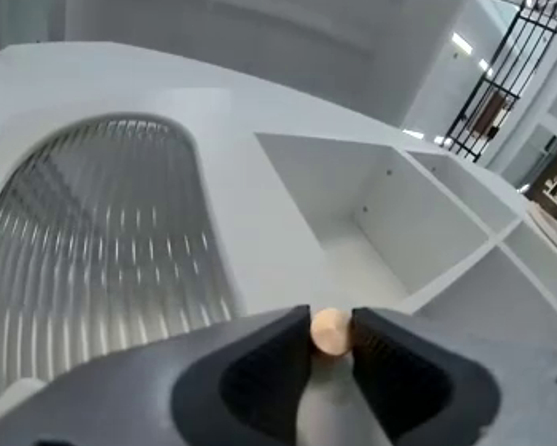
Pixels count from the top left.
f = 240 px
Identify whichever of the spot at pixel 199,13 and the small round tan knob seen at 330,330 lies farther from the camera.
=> spot at pixel 199,13
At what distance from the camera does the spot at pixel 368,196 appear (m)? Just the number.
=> 0.61
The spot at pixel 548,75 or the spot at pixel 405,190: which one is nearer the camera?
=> spot at pixel 405,190
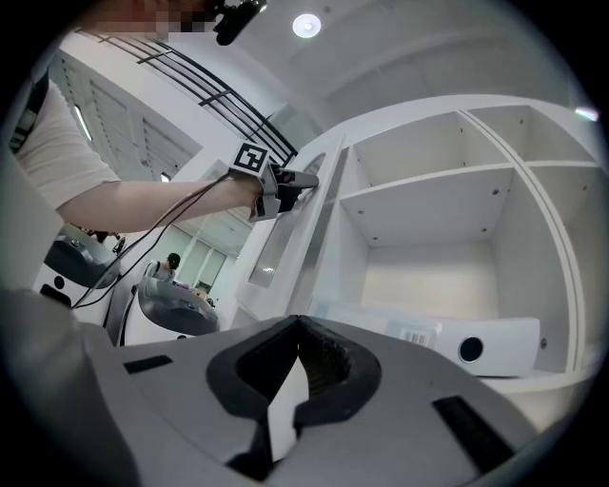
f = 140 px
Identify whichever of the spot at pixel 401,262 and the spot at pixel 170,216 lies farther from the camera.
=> spot at pixel 401,262
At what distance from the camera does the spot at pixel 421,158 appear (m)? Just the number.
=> 0.40
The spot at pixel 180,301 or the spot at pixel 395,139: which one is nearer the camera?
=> spot at pixel 395,139
